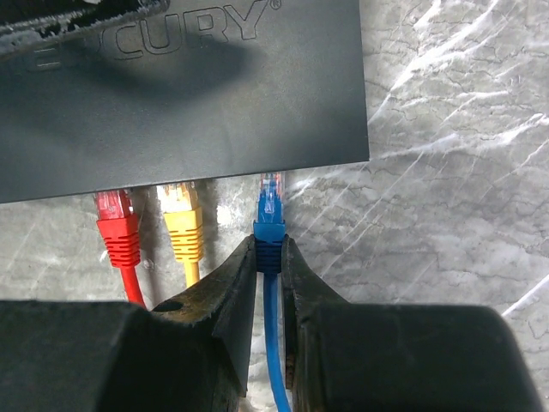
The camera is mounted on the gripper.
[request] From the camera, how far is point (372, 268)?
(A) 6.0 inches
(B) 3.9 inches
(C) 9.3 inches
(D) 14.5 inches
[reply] A
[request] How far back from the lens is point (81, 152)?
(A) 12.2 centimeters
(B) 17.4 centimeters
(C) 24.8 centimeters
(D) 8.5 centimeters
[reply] A
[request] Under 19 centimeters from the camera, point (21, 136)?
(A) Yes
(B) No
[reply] A
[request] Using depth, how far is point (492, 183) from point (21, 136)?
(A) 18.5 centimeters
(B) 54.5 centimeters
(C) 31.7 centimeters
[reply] A
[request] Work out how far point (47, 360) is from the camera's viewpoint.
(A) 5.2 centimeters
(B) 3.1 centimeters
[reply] B
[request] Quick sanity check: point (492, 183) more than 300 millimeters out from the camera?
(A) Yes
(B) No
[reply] B
